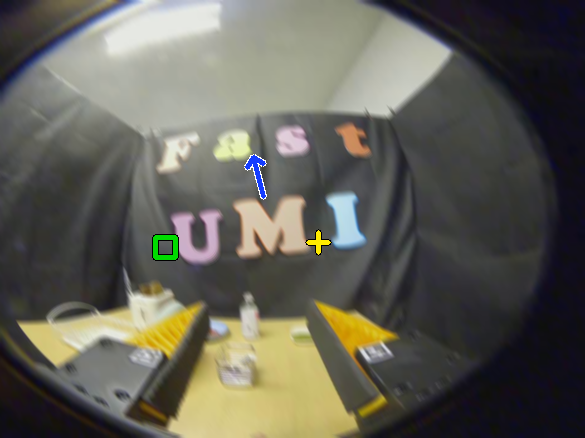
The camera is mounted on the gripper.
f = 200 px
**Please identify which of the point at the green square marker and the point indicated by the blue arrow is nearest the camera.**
The point at the green square marker

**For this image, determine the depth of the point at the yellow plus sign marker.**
0.943 m

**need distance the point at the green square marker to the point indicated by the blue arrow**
0.763 m

